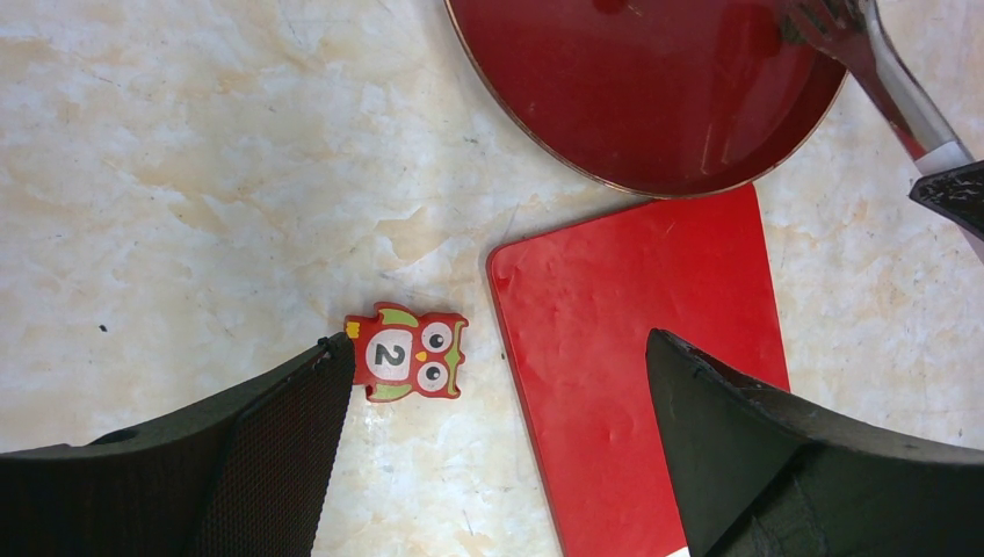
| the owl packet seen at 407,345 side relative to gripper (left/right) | left |
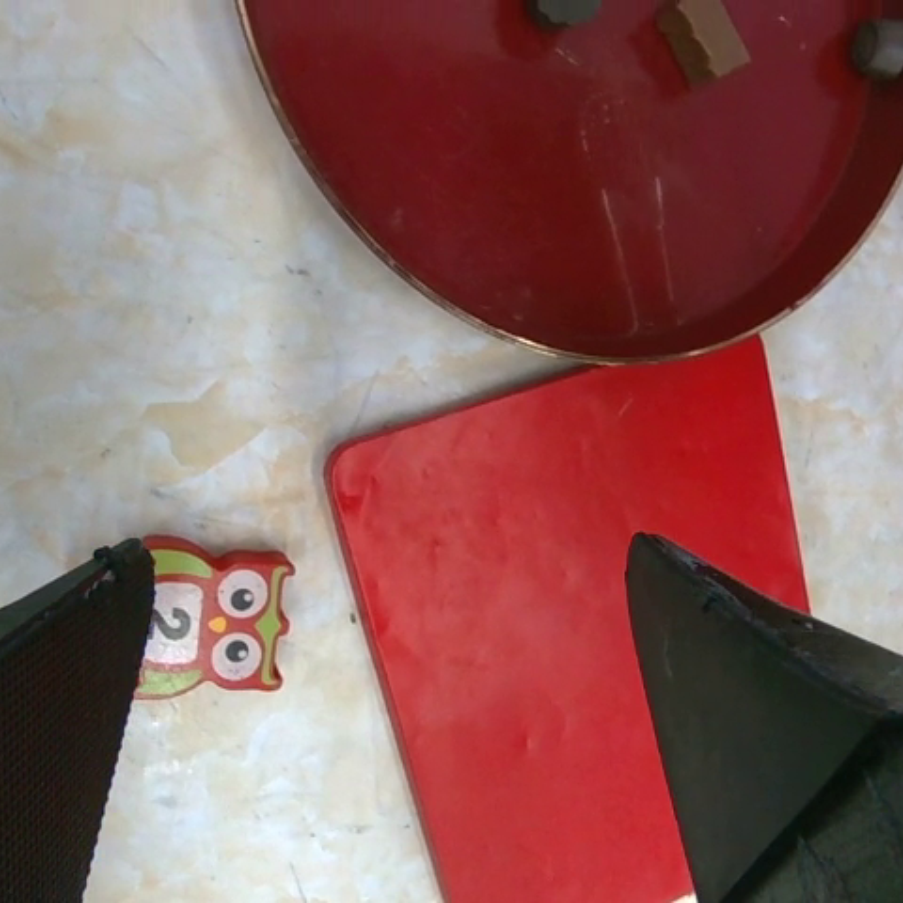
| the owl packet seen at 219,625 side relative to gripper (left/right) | left |
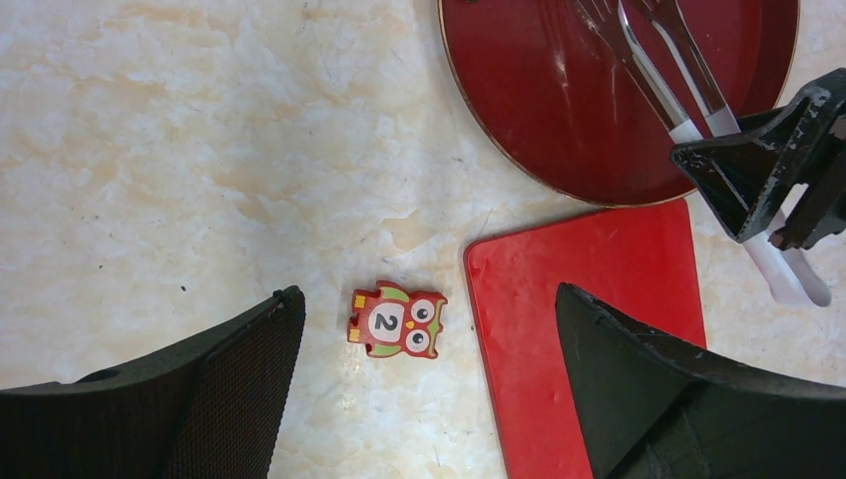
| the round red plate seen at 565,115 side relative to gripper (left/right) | right |
